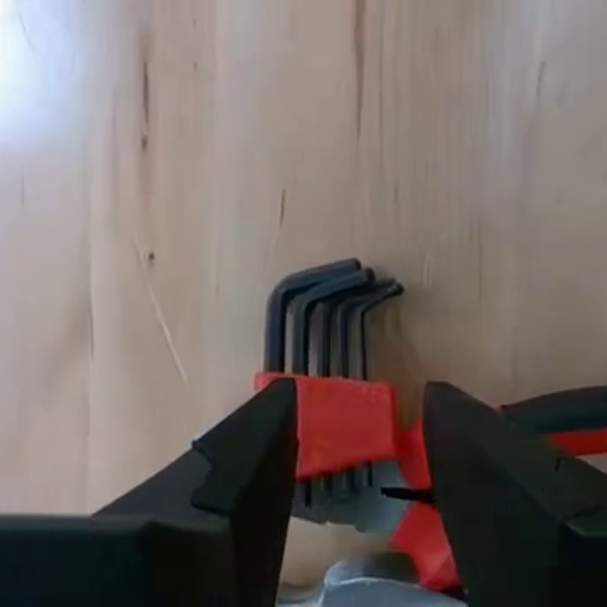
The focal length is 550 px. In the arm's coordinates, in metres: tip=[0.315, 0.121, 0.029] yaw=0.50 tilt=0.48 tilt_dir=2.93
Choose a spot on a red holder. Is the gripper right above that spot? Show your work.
Red holder: at (331, 420)
Spot straight below the gripper: (386, 383)
Offset right in the image ≈ -0.011 m
Offset up in the image ≈ -0.009 m
Image right, in the arm's axes = (cos(yaw), sin(yaw)) = (cos(0.50), sin(0.50)) = (0.878, 0.479)
Image up, in the arm's axes = (-sin(yaw), cos(yaw)) = (-0.479, 0.878)
Move = offset right · image right + offset up · image up = -0.011 · (0.878, 0.479) + (-0.009) · (-0.479, 0.878) = (-0.005, -0.013) m
New position = tip + move = (0.315, 0.121) + (-0.005, -0.013) = (0.310, 0.108) m
Distance to move = √((-0.005)² + (-0.013)²) = 0.014 m
Lined up (within 0.02 m)? 0.014 < 0.02, so yes
